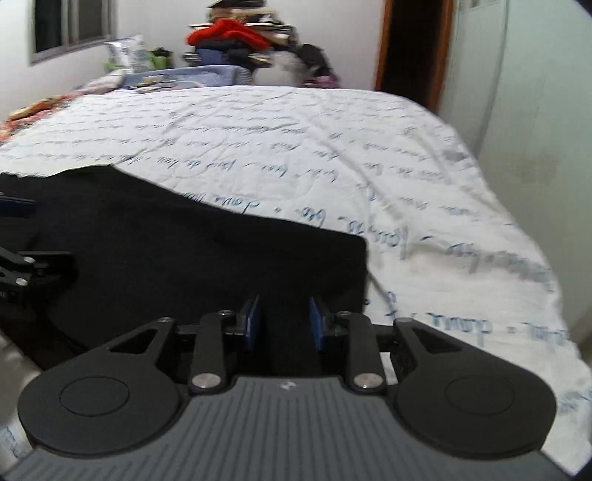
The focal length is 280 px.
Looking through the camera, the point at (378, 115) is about 0.472 meters away.
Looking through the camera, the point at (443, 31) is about 1.061 meters away.
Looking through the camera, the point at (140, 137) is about 0.402 meters away.
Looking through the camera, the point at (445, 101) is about 1.275 meters away.
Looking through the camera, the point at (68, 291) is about 0.150 meters away.
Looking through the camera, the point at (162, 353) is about 0.067 meters away.
